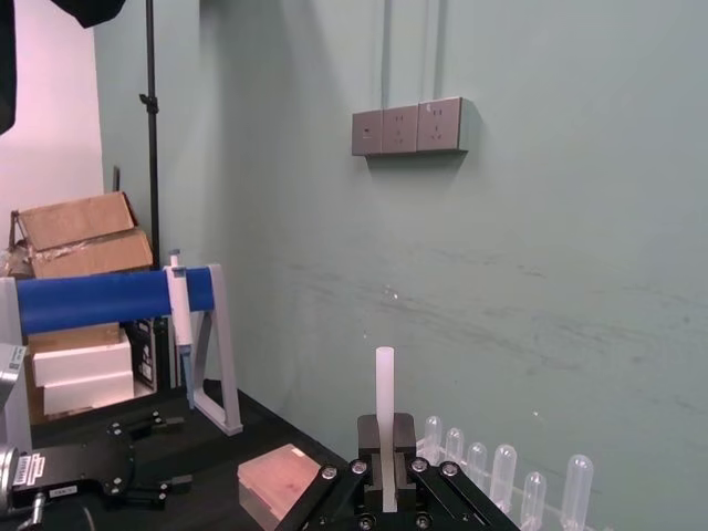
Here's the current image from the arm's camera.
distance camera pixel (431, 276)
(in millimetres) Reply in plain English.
That's 846 millimeters.
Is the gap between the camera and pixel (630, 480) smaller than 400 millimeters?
No
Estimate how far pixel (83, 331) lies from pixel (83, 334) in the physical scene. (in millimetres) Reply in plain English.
approx 15 millimeters
